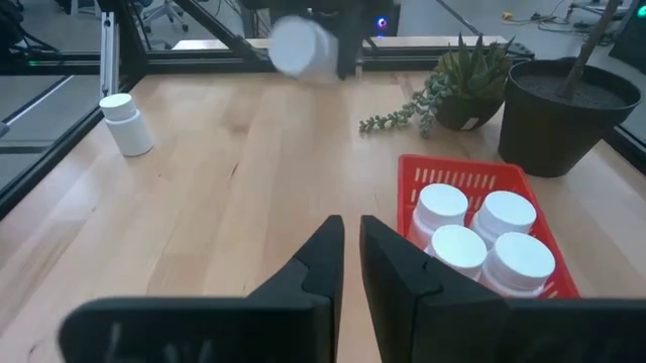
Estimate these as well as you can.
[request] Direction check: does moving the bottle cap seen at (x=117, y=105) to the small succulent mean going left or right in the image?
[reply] Right
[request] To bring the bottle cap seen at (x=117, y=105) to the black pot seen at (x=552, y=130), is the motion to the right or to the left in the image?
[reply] Right
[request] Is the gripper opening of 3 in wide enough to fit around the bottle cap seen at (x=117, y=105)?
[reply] Yes
